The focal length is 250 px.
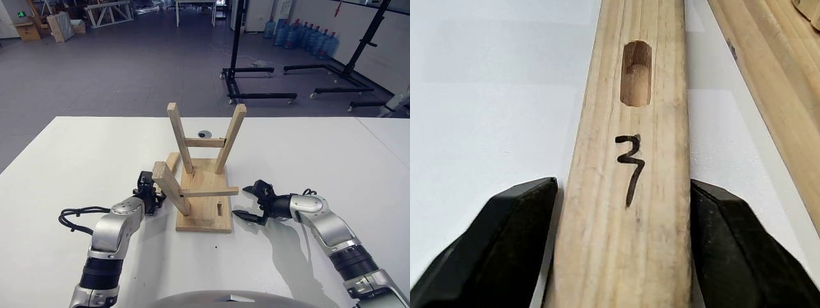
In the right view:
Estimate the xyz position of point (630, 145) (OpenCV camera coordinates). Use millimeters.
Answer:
(6, -3, 88)

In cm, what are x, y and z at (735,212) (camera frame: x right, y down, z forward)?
(3.2, 1.6, 6.5)

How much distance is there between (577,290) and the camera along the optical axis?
6.6cm

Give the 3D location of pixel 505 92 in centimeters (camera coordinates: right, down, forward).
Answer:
(-5.5, -3.0, 12.9)

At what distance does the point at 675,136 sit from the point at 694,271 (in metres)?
0.048

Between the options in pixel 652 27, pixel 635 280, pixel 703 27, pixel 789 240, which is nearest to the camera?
pixel 635 280

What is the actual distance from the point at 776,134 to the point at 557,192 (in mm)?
103

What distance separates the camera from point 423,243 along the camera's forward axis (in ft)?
0.307

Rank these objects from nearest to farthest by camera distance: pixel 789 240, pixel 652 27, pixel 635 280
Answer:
pixel 635 280 < pixel 789 240 < pixel 652 27

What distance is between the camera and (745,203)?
68 mm

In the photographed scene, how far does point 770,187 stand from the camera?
10.4cm

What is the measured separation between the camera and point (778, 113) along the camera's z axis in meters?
0.114

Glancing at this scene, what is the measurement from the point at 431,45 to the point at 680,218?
160 millimetres

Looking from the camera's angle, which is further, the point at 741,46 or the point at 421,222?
the point at 741,46

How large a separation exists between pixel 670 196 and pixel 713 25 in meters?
0.136

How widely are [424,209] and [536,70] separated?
82 mm

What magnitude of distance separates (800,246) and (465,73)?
6.76 inches

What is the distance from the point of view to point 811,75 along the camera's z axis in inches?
3.94

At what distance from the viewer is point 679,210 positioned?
75 mm

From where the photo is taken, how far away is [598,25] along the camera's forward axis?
0.118m

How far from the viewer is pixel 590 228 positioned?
74mm

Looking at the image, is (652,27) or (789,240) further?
(652,27)

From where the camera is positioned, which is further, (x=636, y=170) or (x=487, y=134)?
(x=487, y=134)
